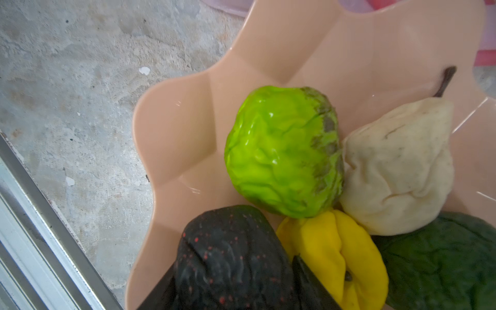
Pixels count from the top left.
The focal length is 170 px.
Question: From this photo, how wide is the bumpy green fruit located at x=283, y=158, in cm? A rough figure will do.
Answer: A gripper closing on the bumpy green fruit located at x=283, y=158 needs an opening of about 6 centimeters.

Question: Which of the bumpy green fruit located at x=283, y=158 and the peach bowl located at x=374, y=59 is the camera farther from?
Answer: Depth comparison of the bumpy green fruit located at x=283, y=158 and the peach bowl located at x=374, y=59: the farther is the peach bowl.

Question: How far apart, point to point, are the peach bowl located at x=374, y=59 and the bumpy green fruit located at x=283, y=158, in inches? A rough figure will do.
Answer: The estimated distance from the bumpy green fruit located at x=283, y=158 to the peach bowl located at x=374, y=59 is 4 inches.

